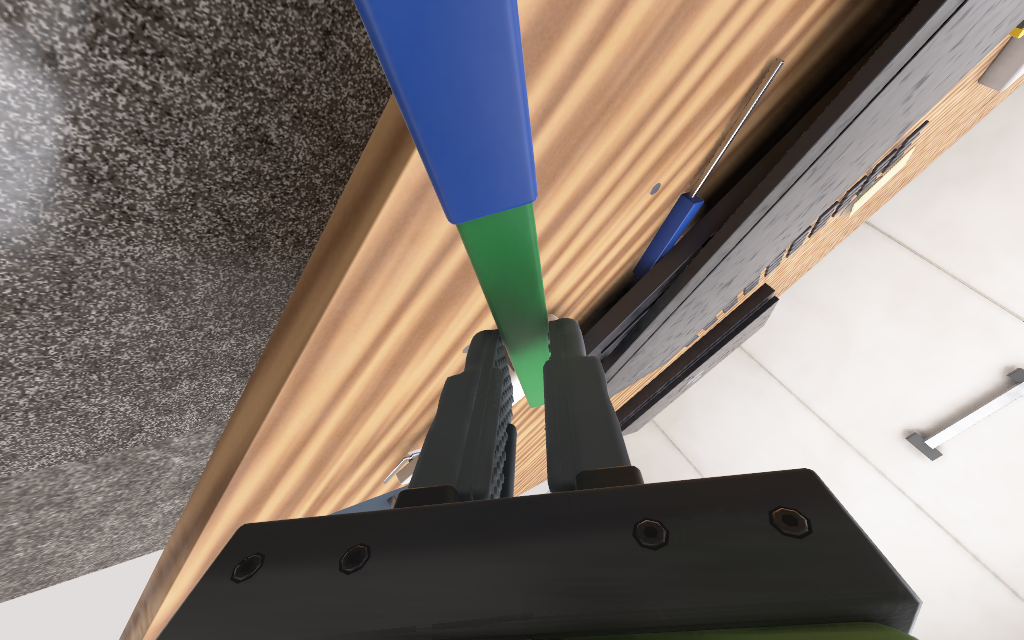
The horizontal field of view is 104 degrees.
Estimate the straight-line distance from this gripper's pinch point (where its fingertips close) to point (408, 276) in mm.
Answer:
210

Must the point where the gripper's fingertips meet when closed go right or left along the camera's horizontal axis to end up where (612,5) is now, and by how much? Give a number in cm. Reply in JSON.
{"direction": "right", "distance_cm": 5.8}

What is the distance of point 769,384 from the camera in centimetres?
223.9

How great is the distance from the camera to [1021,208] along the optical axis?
172.9cm

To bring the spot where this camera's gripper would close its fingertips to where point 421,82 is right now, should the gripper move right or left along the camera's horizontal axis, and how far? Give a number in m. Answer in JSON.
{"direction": "left", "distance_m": 0.020}

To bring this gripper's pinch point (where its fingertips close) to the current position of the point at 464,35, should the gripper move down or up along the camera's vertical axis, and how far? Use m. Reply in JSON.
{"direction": "up", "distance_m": 0.052}

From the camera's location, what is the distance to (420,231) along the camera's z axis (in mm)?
305

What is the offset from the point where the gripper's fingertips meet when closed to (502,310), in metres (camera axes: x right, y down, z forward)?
(-0.010, -0.017, -0.027)

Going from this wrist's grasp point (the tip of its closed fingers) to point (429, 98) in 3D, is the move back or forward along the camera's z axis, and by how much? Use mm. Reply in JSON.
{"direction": "back", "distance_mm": 93}

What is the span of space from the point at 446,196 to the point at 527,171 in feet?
0.053

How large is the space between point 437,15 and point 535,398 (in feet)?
0.634

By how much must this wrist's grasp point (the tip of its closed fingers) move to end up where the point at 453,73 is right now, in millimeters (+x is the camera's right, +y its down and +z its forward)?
(-15, -49, -96)

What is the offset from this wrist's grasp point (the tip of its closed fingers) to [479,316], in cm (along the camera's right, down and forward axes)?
(-4.3, -1.8, 29.7)

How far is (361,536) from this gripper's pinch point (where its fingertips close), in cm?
9.7

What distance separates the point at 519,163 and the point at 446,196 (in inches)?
0.60

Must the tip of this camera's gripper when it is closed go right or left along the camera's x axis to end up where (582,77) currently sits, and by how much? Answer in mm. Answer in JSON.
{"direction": "right", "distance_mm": 44}

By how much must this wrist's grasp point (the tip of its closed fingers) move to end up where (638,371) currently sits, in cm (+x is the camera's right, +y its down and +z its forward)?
(28.2, 10.4, 76.5)

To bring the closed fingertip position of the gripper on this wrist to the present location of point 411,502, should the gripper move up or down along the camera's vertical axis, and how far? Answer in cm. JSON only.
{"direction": "down", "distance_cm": 2.2}

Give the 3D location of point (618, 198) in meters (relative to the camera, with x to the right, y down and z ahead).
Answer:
(0.117, -0.133, 0.440)

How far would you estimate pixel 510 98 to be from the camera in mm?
63
